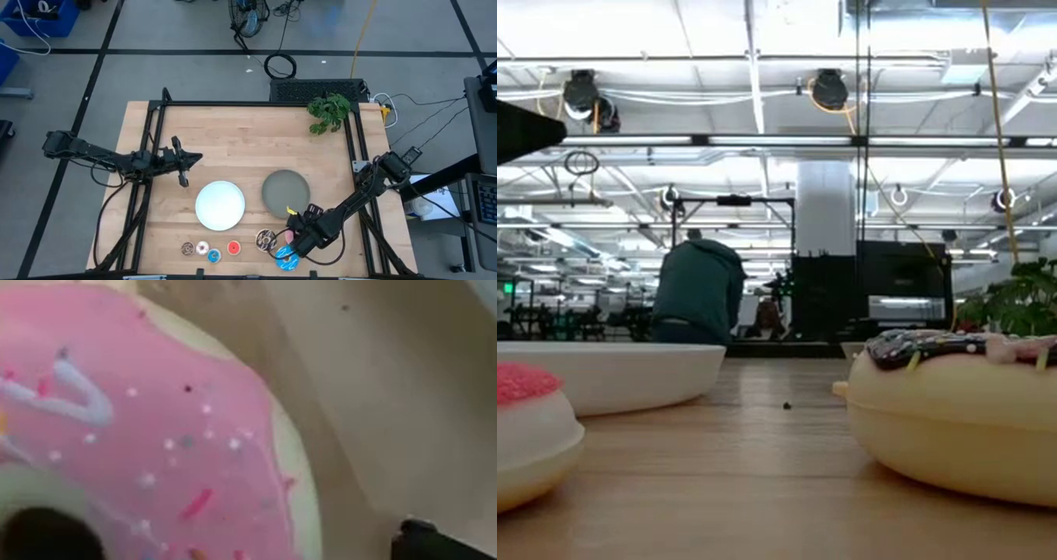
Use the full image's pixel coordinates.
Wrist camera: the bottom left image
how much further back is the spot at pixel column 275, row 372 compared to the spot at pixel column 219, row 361 about 2.4 centimetres
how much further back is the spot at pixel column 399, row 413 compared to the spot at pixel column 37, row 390 about 3.2 centimetres
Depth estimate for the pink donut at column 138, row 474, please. about 8.3 centimetres
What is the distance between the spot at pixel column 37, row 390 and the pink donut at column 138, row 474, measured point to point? about 1.8 centimetres
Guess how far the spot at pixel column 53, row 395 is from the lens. about 8.1 centimetres
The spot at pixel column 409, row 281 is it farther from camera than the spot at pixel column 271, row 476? yes
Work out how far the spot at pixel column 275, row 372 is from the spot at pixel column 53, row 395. about 4.2 centimetres
